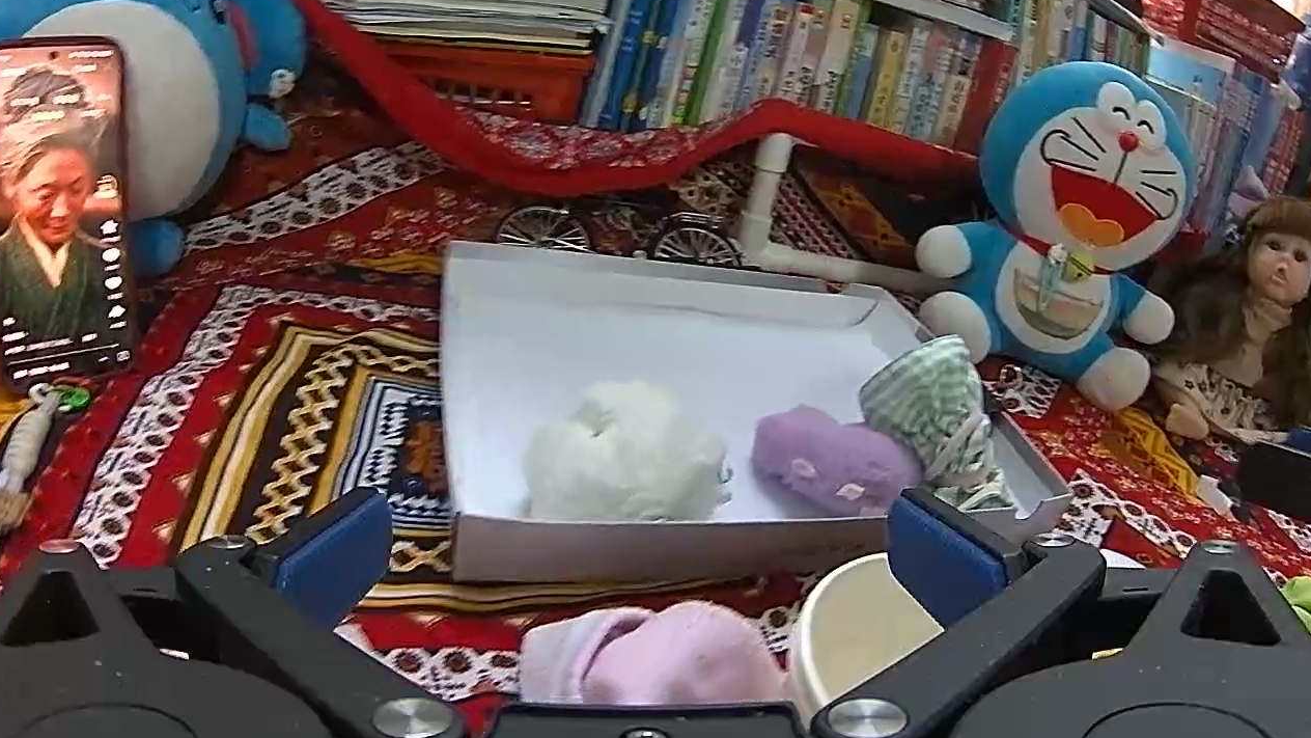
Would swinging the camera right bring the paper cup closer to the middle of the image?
yes
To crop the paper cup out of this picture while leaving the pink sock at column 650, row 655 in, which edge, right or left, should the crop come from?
right
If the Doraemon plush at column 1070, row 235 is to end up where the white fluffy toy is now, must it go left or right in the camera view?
left
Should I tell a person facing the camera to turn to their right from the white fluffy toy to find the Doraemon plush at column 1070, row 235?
no
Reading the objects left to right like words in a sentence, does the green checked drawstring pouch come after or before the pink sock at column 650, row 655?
after
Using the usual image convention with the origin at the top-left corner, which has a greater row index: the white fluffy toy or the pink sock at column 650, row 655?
the pink sock
